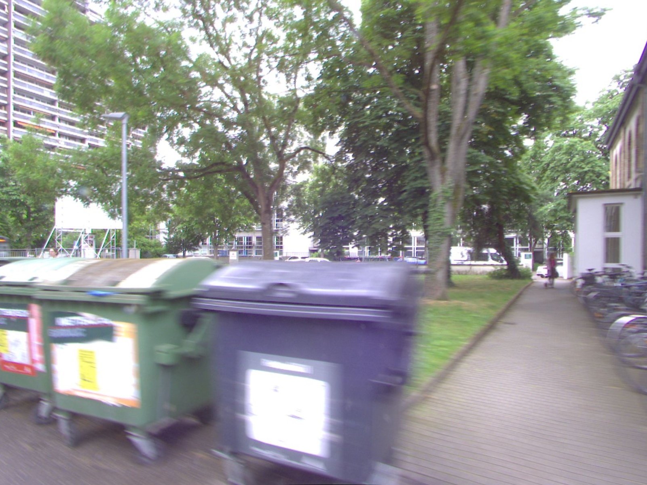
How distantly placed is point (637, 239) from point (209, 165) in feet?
52.7

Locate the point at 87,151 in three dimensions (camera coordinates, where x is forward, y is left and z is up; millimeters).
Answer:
(11754, 6889, 2557)

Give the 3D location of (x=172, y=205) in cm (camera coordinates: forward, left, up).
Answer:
(2044, 768, 181)

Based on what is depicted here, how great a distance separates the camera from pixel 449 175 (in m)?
10.6

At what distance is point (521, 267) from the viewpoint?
28.3 meters

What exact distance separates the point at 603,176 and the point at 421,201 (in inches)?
838

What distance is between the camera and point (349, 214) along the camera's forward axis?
62.6 feet

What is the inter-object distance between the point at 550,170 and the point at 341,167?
25378 millimetres

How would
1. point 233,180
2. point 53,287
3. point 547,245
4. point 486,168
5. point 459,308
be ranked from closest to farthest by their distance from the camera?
point 53,287
point 459,308
point 486,168
point 233,180
point 547,245

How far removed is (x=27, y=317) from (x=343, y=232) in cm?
1789

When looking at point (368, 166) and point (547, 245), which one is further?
point (547, 245)

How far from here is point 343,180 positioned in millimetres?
23162

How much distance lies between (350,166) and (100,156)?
36.1ft

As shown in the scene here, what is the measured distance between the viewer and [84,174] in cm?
1400

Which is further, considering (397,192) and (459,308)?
(397,192)

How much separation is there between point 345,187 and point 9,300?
67.2 ft

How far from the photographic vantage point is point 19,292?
358cm

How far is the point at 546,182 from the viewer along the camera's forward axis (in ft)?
105

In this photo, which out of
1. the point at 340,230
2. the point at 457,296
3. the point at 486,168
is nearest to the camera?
the point at 457,296

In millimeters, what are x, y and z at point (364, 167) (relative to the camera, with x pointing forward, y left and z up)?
(16936, -1748, 3058)

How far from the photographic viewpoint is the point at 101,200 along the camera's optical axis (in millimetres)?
13599

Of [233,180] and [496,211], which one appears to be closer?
[233,180]

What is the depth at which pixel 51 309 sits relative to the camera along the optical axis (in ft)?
10.4
